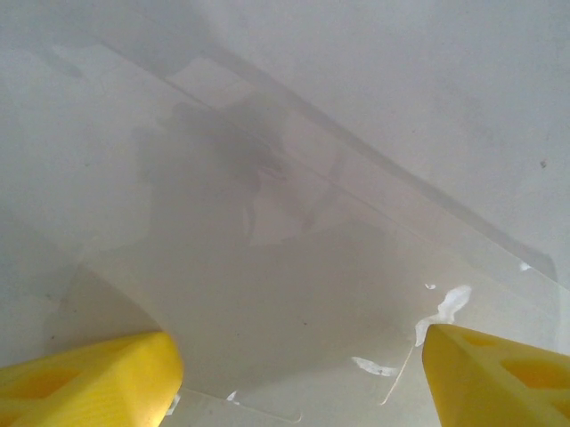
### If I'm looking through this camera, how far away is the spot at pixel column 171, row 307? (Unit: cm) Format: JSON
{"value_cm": 8.7}

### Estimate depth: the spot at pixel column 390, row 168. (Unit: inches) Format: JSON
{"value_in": 3.8}

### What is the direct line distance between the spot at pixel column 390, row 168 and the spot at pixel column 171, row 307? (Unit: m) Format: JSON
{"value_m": 0.068}

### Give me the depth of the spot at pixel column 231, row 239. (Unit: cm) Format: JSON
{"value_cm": 8.8}

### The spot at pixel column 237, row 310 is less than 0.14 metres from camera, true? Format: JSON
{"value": true}

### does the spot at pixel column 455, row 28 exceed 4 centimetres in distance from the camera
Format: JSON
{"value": true}

